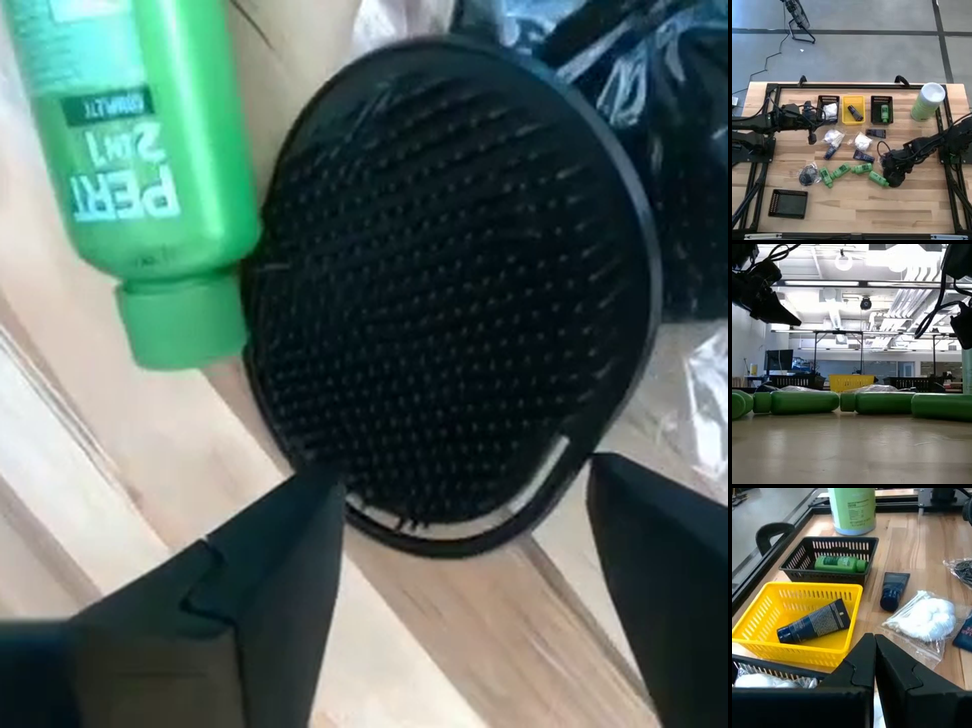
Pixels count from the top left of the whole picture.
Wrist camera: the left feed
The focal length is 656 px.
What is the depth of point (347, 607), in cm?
15.9
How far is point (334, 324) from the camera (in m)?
0.115
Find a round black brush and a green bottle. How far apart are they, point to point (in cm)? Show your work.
Round black brush: at (451, 304), depth ≈ 10.5 cm
Green bottle: at (150, 173), depth ≈ 10.5 cm
Offset in the image plane ≈ 5.3 cm
Depth offset = 10.5 − 10.5 = 0.0 cm
Distance = √(offset in the image plane² + depth offset²) = √(5.3² + 0.0²) = 5.3 cm
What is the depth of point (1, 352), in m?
0.174
